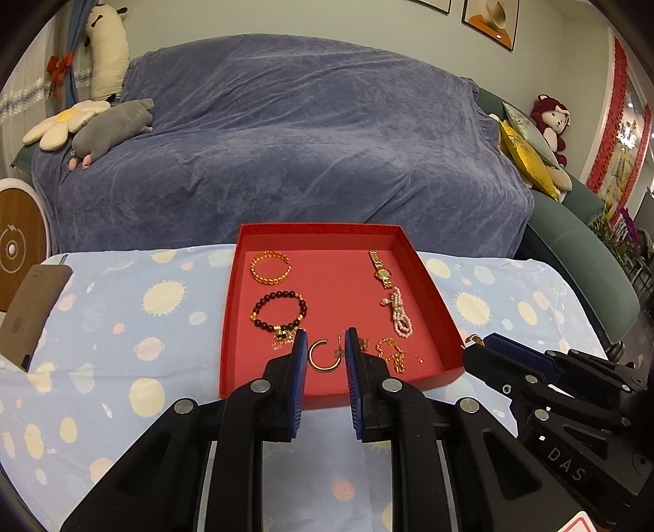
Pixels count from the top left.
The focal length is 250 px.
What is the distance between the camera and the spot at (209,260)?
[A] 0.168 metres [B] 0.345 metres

B

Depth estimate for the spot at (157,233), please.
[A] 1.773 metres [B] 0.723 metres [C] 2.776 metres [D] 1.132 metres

B

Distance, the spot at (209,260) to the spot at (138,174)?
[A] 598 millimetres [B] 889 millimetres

A

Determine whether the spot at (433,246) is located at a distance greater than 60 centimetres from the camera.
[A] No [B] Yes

B

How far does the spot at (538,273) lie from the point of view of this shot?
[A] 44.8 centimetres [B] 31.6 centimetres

A

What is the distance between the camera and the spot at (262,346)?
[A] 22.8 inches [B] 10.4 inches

B

